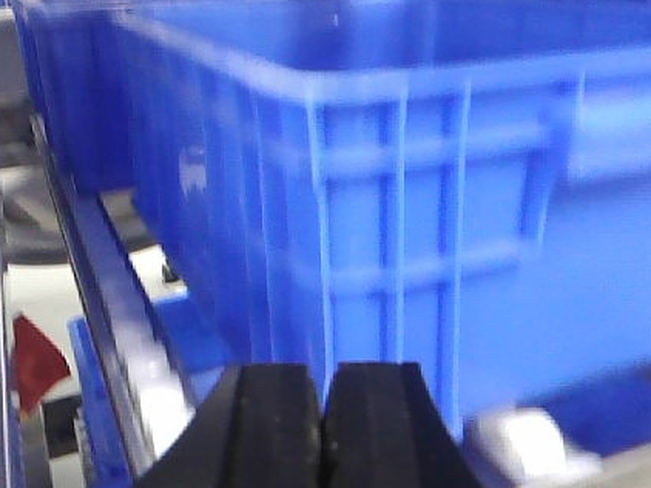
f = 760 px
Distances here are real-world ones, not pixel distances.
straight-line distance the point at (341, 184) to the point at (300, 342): 7.6 cm
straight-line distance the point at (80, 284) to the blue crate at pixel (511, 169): 33.4 cm
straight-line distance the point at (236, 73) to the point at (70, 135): 37.0 cm
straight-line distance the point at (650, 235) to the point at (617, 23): 23.1 cm
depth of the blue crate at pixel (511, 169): 30.1 cm
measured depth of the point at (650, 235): 34.5 cm
